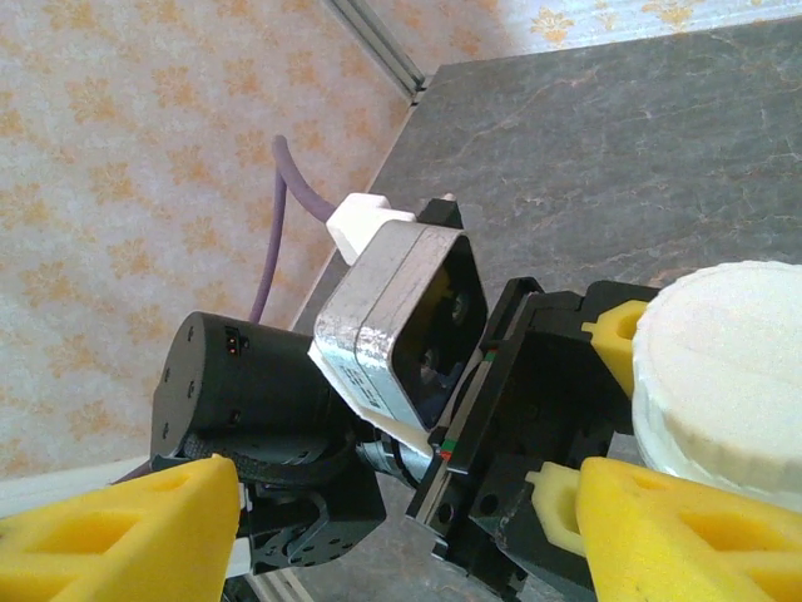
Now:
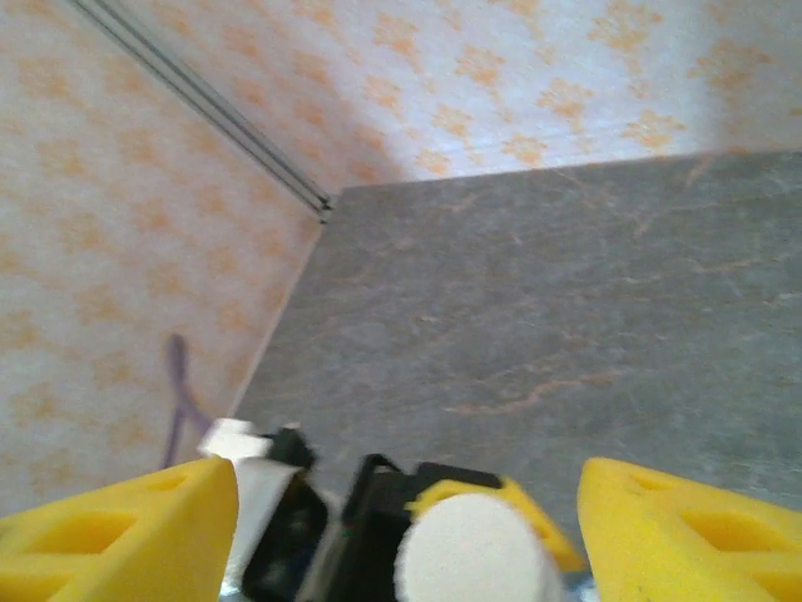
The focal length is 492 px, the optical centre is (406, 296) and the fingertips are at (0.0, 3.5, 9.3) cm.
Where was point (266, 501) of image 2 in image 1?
[426, 256]
